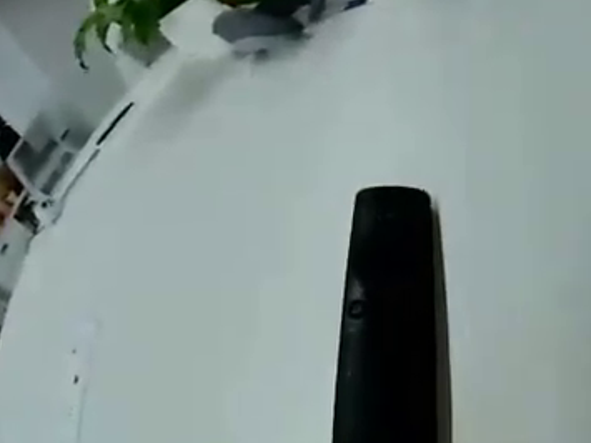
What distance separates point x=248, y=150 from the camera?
29.6 centimetres
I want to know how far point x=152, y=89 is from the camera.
68.8 centimetres
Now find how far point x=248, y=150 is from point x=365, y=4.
29.6 centimetres
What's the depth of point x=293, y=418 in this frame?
14.6 centimetres
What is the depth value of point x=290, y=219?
22.0 centimetres
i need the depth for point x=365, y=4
41.7 centimetres
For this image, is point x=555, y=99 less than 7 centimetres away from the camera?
no
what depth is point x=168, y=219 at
30.4 centimetres
